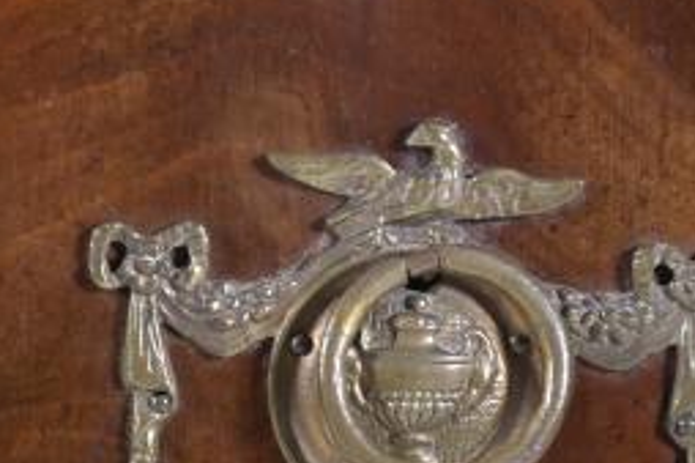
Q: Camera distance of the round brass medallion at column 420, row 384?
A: 0.437 m.
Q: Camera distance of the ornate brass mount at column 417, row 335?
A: 0.438 m.
